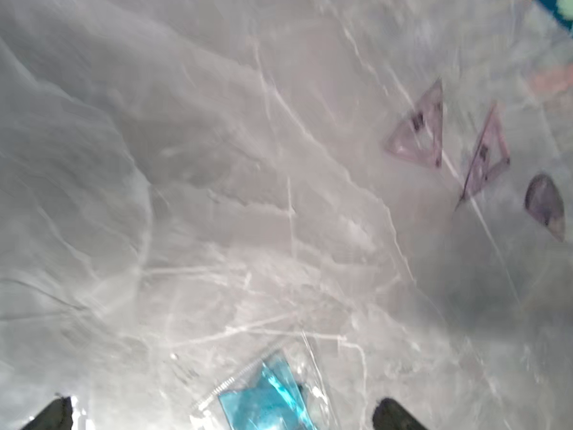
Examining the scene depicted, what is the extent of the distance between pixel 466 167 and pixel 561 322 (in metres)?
0.24

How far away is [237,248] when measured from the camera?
7.77 inches

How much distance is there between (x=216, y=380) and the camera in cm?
18.2

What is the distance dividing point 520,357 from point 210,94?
40.9cm

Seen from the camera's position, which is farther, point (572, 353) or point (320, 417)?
point (572, 353)

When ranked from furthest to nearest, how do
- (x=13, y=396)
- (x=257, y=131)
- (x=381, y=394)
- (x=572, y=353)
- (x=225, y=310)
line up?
(x=572, y=353) > (x=381, y=394) > (x=257, y=131) > (x=225, y=310) > (x=13, y=396)

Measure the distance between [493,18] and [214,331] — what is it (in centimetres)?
43.4

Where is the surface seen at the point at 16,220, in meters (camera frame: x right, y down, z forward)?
(-0.126, 0.002, 0.130)

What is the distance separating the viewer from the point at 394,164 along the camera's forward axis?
0.29 meters

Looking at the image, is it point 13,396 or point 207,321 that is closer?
point 13,396

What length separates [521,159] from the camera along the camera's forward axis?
42.2cm

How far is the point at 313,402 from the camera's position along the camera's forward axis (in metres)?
0.22

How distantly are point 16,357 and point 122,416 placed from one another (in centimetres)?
5.9

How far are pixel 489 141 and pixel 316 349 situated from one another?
0.29 meters

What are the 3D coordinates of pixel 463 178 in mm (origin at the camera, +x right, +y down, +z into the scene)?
(166, -31, 350)

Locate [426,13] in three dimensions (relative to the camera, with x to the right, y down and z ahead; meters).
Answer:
(0.124, -0.174, 0.335)

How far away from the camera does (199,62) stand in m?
0.19

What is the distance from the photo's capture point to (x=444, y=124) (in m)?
0.34

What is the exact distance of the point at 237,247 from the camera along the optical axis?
0.648 feet

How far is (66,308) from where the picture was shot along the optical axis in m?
0.14

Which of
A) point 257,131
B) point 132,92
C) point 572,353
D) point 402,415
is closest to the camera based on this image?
point 402,415

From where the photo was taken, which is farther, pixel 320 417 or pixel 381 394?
pixel 381 394

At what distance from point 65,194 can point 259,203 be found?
0.11 metres
